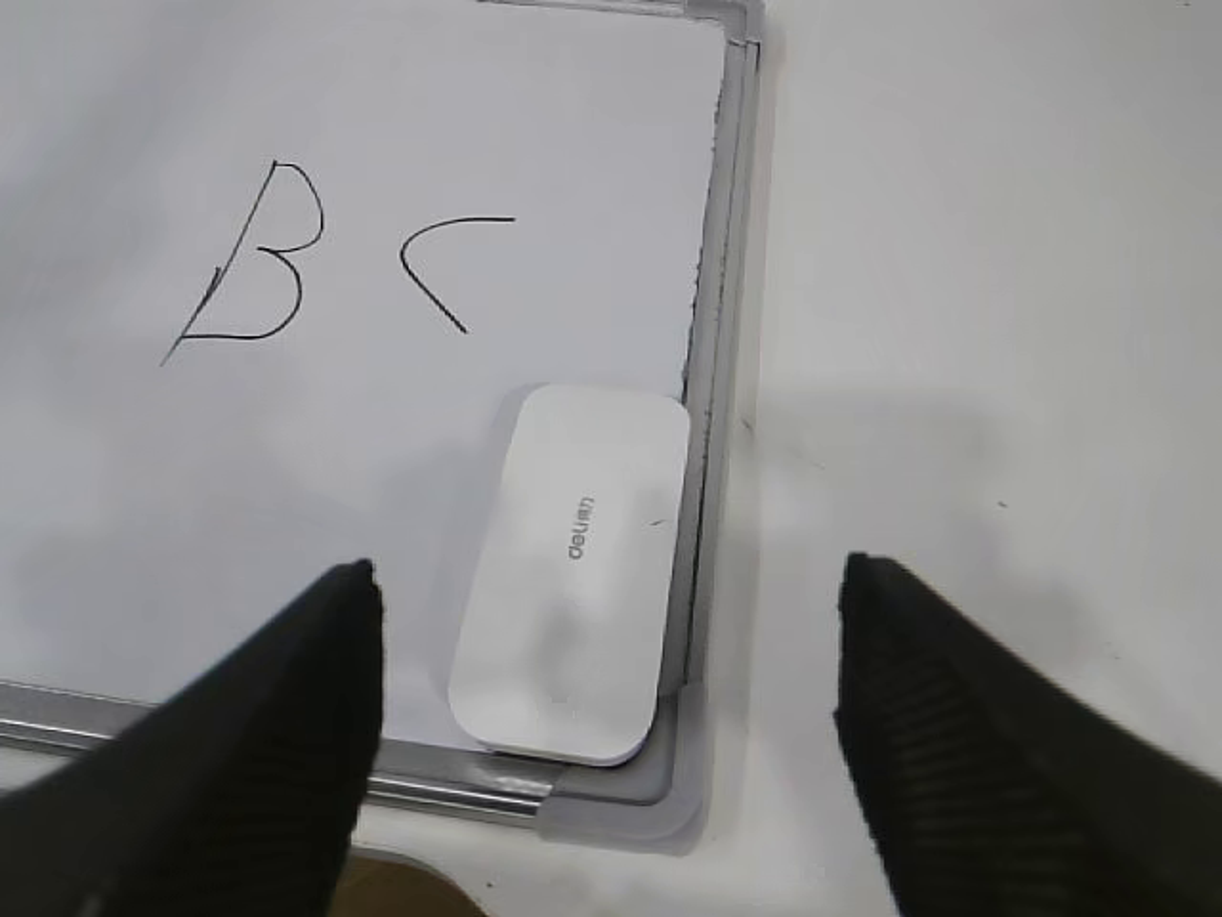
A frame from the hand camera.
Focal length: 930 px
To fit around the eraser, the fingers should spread 0.061 m.
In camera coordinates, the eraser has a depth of 0.295 m.
